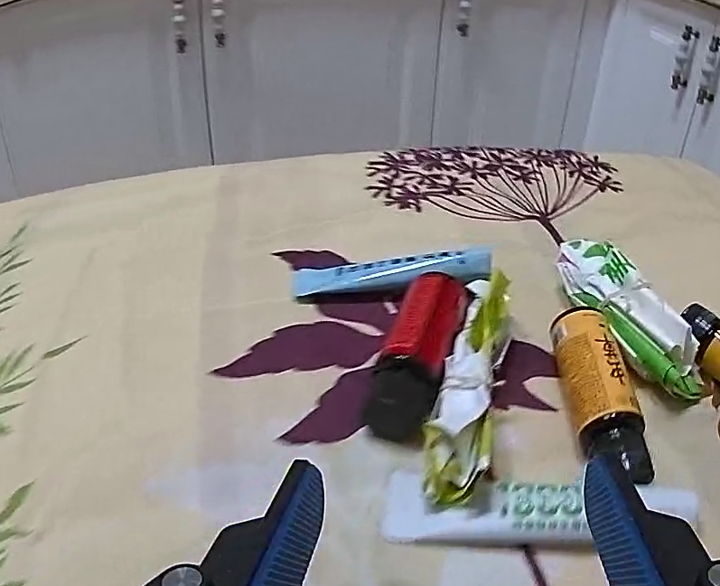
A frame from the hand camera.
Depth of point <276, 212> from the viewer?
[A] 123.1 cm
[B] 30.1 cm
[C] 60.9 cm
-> B
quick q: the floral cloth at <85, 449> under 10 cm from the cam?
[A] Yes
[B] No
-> B
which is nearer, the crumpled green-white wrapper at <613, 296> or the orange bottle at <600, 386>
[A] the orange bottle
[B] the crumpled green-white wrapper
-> A
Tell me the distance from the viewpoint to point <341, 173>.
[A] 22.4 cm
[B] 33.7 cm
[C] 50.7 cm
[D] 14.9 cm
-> B
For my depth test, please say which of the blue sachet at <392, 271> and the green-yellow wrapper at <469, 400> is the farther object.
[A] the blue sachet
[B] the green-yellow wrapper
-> A
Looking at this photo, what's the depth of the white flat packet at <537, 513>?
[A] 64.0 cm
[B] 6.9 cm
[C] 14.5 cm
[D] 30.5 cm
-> C
